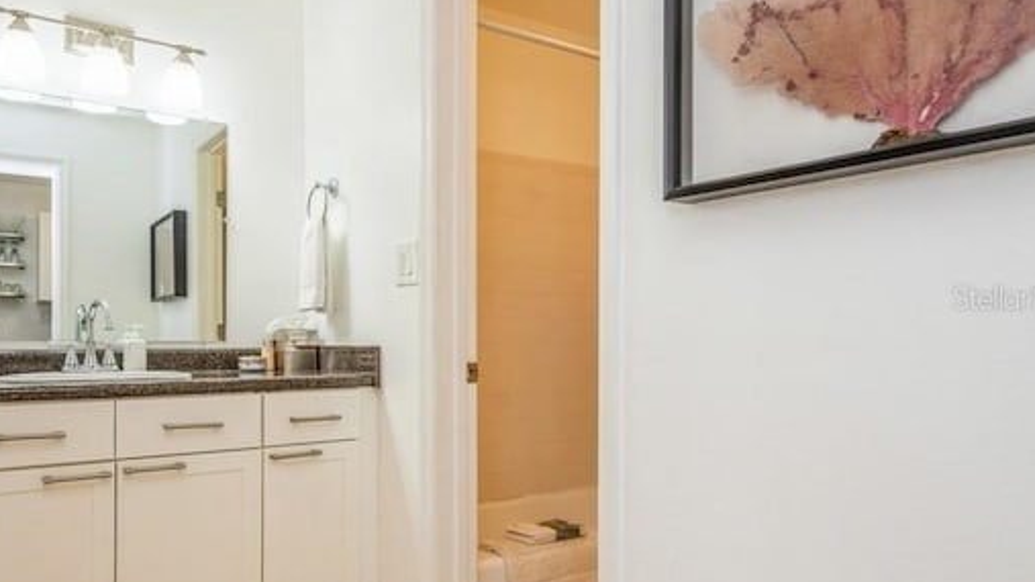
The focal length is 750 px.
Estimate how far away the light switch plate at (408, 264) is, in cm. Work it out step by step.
Opposite edges: (407, 241), (407, 287)
True size ≈ 13.0 cm
Size in pixels = 287 - 241 = 46 px
Distance = focal length × true size / size in pixels = 750 × 13.0 / 46 = 212.0 cm
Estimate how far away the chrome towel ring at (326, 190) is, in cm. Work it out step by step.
Opposite edges: (306, 203), (339, 183)
True size ≈ 13.4 cm
Size in pixels = √((339 - 306)² + (203 - 183)²) = 39 px
Distance = focal length × true size / size in pixels = 750 × 13.4 / 39 = 257.7 cm
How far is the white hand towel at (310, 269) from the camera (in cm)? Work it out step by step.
Opposite edges: (312, 219), (312, 311)
True size ≈ 30.6 cm
Size in pixels = 311 - 219 = 92 px
Distance = focal length × true size / size in pixels = 750 × 30.6 / 92 = 249.5 cm
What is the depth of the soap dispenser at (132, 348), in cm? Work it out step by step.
Opposite edges: (132, 325), (135, 371)
True size ≈ 14.8 cm
Size in pixels = √((135 - 132)² + (371 - 325)²) = 46 px
Distance = focal length × true size / size in pixels = 750 × 14.8 / 46 = 241.3 cm
